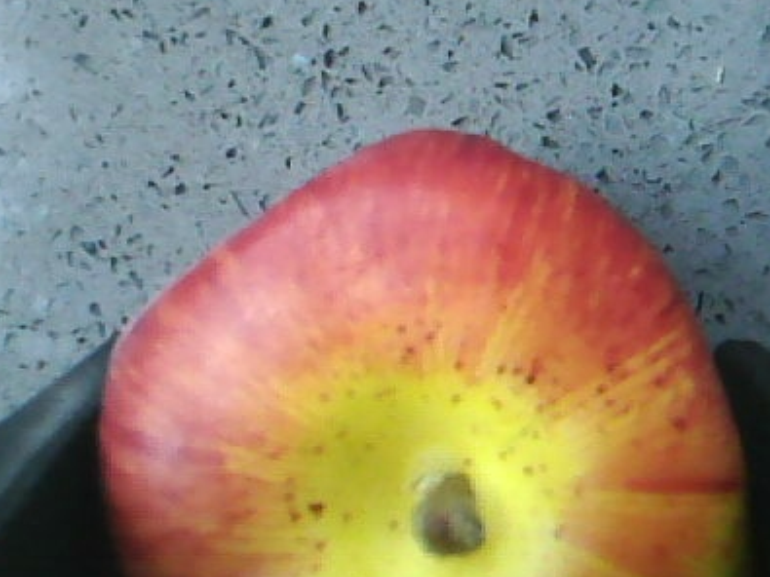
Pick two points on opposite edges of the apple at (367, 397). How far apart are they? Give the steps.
True span ≈ 5.8 cm
Endpoints: (106, 397), (724, 397)
Span in the image = 724 − 106 = 618 px
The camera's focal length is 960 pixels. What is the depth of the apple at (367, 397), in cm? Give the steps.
Distance from the camera = focal length × true span / span in the image = 960 × 5.8 / 618 = 9.0 cm
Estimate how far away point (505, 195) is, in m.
0.090
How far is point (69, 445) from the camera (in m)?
0.089
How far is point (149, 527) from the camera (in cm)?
9.0
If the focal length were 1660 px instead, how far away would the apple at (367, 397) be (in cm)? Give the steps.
Distance from the camera = focal length × true span / span in the image = 1660 × 5.8 / 618 = 15.6 cm
